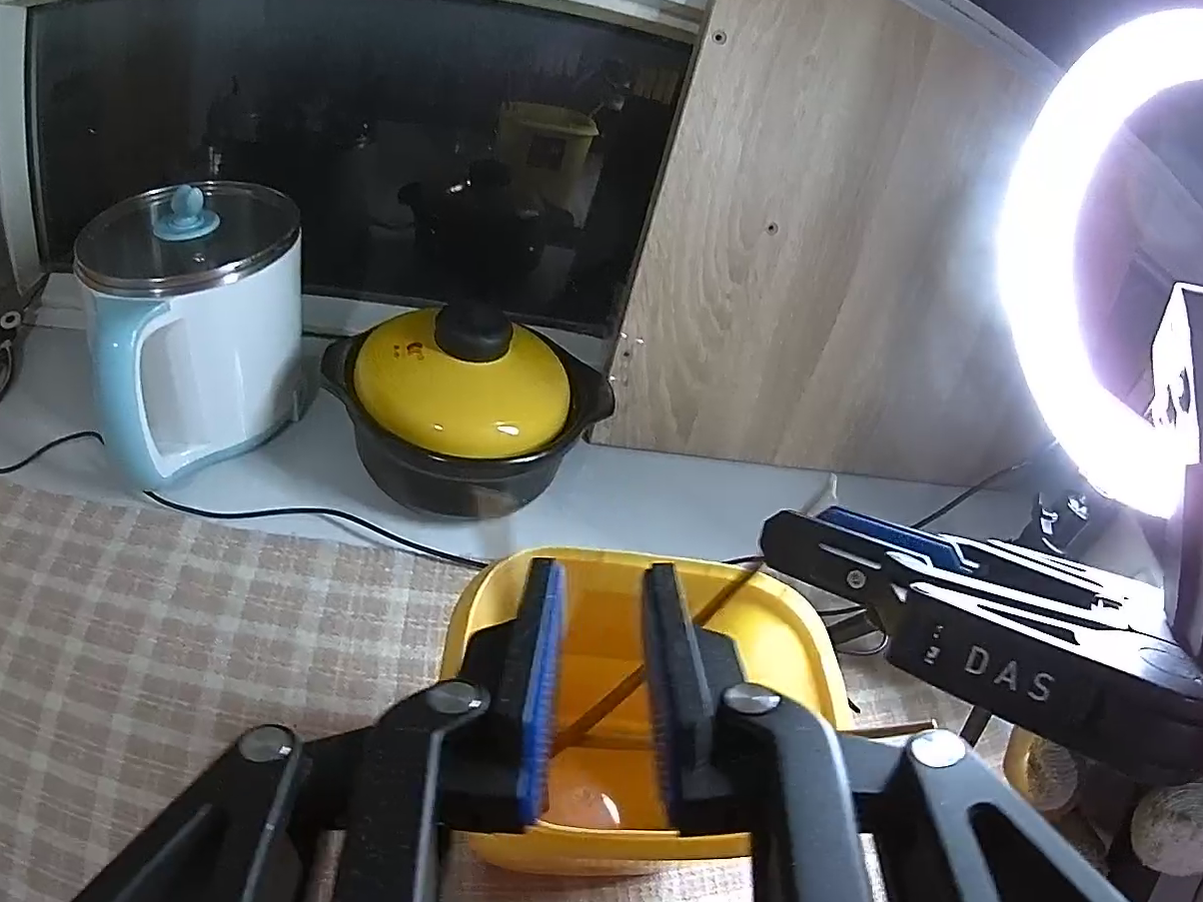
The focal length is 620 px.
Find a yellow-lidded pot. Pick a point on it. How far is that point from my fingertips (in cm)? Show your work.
Where the fingertips would meet: pixel (596, 585), depth ~ 13.1 cm
Yellow-lidded pot: pixel (472, 386), depth ~ 36.2 cm
Forward = object depth - fingertip depth = 36.2 - 13.1 = 23.1 cm
Right of the fingertips ~ -7.5 cm
Down from the fingertips ~ -5.8 cm
Straight-line distance = sqrt(forward**2 + right**2 + down**2) = sqrt(23.1**2 + (-7.5)**2 + (-5.8)**2) = 25.0 cm
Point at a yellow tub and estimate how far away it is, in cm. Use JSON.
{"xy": [604, 778], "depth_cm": 27.2}
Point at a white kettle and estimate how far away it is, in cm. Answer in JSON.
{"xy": [188, 273], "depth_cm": 28.8}
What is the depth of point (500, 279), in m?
0.54
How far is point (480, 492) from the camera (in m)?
0.38
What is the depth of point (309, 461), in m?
0.40
